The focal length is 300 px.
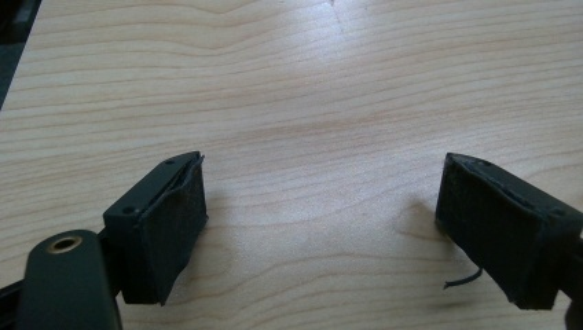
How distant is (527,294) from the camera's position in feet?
0.229

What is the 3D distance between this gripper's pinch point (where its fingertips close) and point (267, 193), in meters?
0.032

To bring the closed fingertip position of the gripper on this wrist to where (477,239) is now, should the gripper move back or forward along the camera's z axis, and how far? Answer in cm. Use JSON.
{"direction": "back", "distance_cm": 3.0}

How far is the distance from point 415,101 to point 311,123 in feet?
0.185

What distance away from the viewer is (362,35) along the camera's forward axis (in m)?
0.175

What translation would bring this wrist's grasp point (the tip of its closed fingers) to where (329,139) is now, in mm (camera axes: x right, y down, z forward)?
(9, -20, 34)

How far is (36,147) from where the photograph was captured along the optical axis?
150mm

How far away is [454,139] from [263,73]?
0.343 ft

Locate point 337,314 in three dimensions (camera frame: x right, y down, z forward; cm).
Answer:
(1.8, 5.8, 11.6)

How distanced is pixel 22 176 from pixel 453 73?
0.224m

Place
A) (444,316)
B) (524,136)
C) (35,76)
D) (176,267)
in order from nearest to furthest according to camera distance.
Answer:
(176,267)
(444,316)
(524,136)
(35,76)

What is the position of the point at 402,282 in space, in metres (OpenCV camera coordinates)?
(0.045, 0.048, 0.121)

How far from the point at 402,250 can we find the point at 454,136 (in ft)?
0.210

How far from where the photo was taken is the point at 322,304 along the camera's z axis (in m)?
0.118

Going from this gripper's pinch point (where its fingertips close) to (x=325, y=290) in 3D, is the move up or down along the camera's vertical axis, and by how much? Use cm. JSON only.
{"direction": "down", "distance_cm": 4.3}

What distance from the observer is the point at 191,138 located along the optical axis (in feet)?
0.491

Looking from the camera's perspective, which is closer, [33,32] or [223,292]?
[223,292]

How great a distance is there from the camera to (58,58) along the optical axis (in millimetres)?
174

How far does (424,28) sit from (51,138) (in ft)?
0.706

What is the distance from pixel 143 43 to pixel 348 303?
0.587 ft

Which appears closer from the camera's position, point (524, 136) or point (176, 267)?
point (176, 267)

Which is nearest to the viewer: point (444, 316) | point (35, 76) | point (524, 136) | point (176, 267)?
point (176, 267)

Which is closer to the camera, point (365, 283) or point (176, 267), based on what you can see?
point (176, 267)

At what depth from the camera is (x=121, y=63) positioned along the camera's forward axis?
0.171 m

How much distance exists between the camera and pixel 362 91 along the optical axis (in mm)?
158

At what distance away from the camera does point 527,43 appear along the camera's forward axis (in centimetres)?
17.1

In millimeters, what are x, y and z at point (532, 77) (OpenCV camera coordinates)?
(131, -47, 160)
